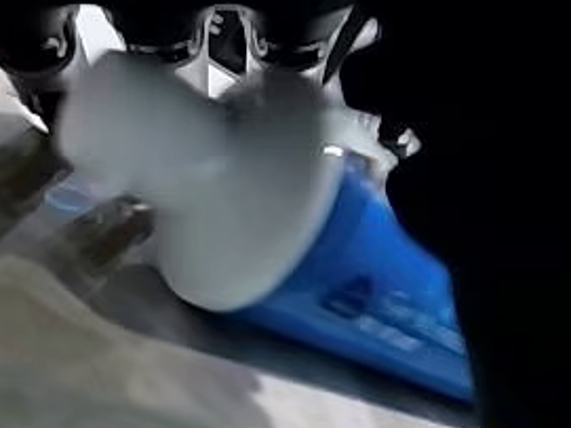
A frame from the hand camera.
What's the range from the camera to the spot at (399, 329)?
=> 178 mm.
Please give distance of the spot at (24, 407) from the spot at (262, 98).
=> 79 mm.
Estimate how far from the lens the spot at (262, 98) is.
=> 143 mm.
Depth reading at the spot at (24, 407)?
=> 118 mm.
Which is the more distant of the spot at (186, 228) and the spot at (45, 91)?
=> The spot at (186, 228).
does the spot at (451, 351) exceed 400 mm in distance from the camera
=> Nope.
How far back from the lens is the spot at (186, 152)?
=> 139 mm.
